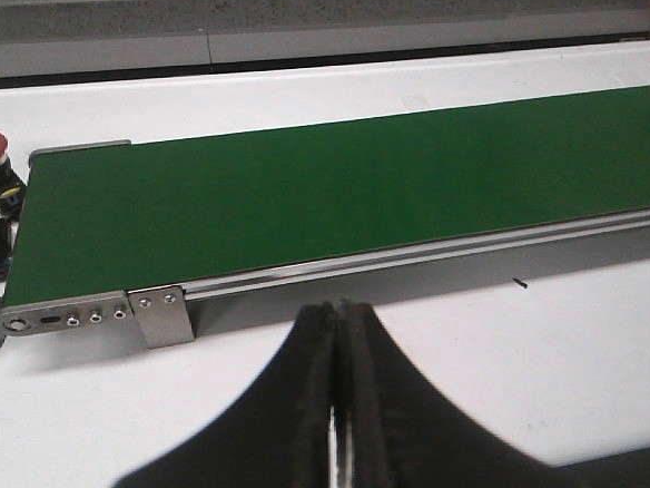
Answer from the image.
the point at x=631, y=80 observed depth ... 65.6 cm
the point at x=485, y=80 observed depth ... 64.6 cm
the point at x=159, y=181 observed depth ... 42.5 cm
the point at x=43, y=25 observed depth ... 56.1 cm
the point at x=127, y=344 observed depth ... 41.0 cm
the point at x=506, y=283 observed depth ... 45.3 cm
